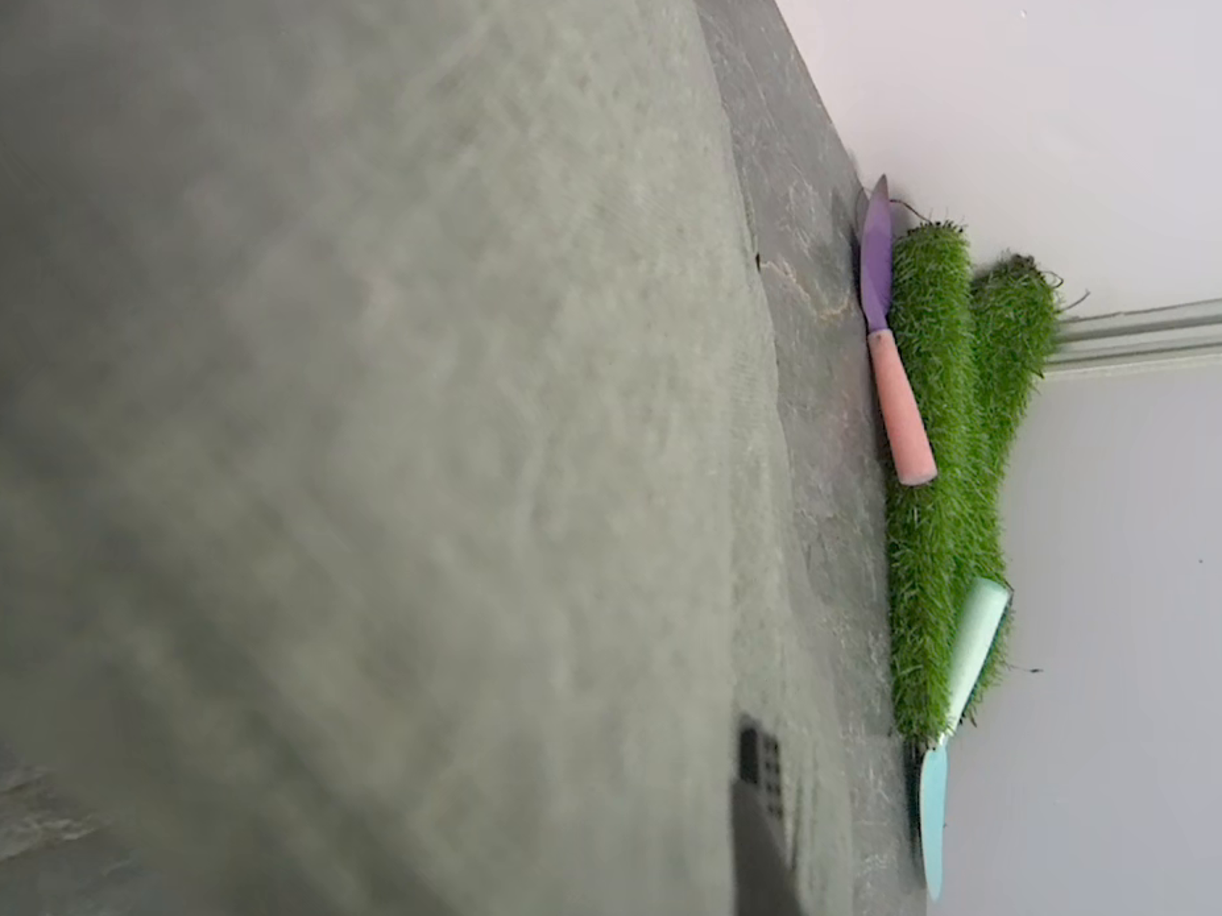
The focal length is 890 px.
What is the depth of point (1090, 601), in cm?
71.0
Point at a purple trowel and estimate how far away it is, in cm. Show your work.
Pixel: (908, 442)
Edges: (867, 206), (916, 484)
Apparent span = √((916 - 867)² + (484 - 206)²) = 282 px
True span ≈ 18.8 cm
Depth = focal length × true span / apparent span = 890 × 18.8 / 282 = 59.3 cm
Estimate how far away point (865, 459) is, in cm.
59.8
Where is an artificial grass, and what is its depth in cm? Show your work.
Pixel: (961, 343)
Edges: (939, 734), (976, 276)
Apparent span = √((976 - 939)² + (734 - 276)²) = 459 px
True span ≈ 36.5 cm
Depth = focal length × true span / apparent span = 890 × 36.5 / 459 = 70.8 cm
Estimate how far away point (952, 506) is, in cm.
62.3
